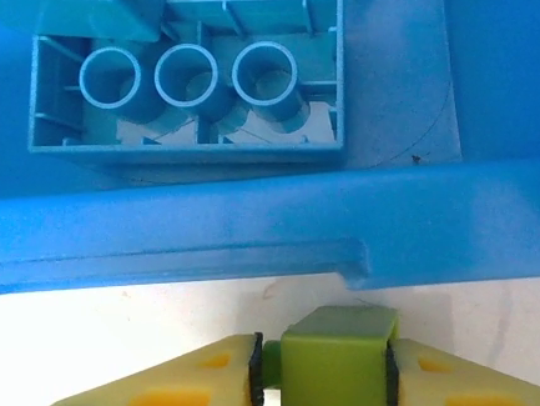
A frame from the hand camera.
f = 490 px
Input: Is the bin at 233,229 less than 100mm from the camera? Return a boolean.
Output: True
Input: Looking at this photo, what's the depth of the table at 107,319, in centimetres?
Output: Depth: 12.7cm.
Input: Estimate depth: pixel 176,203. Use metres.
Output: Approximately 0.069m.
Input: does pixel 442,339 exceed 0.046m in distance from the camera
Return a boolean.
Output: True
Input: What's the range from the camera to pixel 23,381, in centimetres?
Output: 13.0cm, roughly.
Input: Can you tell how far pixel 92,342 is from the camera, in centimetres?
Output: Looks like 12.8cm.
